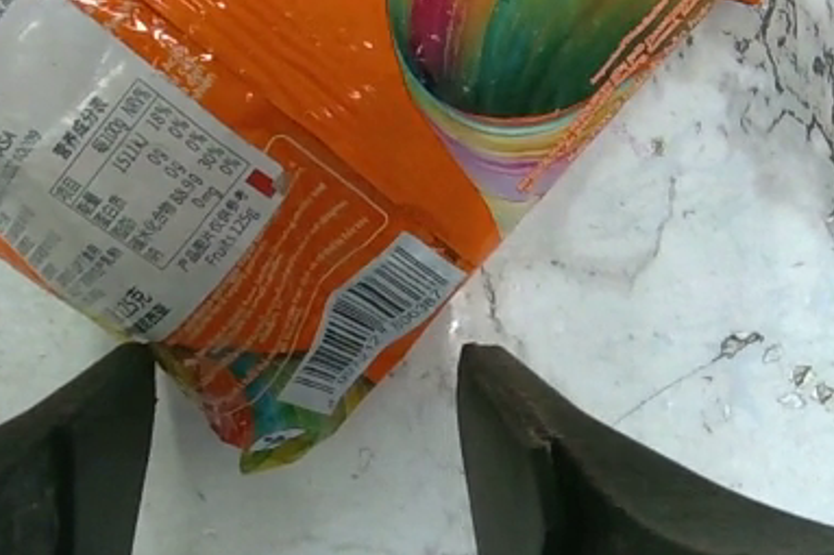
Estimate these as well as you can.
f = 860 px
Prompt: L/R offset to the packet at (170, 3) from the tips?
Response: left by 0.6 in

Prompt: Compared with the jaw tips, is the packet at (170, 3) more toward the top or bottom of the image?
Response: top

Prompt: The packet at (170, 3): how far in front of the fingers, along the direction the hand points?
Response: 0.5 in

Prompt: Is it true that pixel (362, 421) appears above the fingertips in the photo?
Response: no

